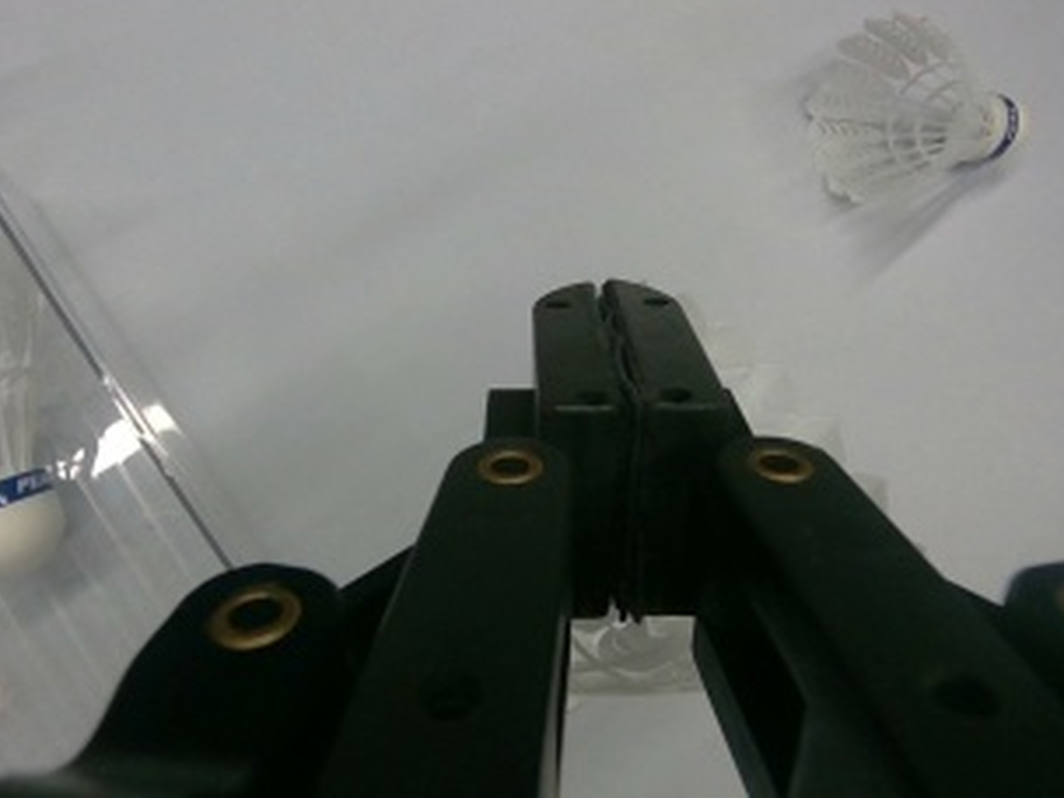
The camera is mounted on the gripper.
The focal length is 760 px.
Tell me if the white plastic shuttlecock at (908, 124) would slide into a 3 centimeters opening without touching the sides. no
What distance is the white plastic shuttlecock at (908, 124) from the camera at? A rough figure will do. Looks like 12 inches.
